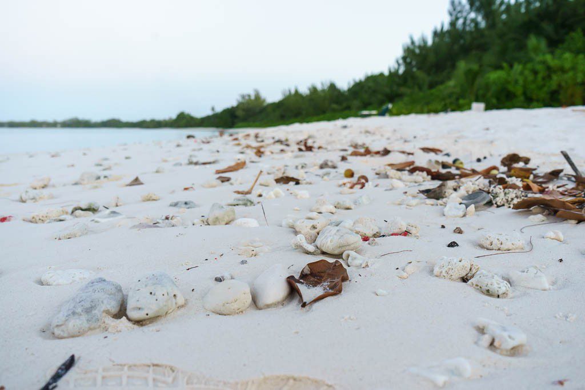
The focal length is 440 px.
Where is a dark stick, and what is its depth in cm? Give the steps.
Position in the image: (511, 252)
Opposite edges: (475, 258), (533, 245)
Apparent span = sqrt((533 - 475)^2 + (258 - 245)^2) = 59 px
Real span: about 10.3 cm
Distance = focal length * real span / apparent span = 440 * 10.3 / 59 = 76.8 cm
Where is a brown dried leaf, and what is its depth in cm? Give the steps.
Position in the image: (320, 279)
Opposite edges: (291, 286), (347, 271)
Apparent span = sqrt((347 - 291)^2 + (286 - 271)^2) = 58 px
Real span: about 8.5 cm
Distance = focal length * real span / apparent span = 440 * 8.5 / 58 = 64.5 cm
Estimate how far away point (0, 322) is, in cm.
54.9
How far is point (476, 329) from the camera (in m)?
0.520
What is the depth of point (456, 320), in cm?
53.6
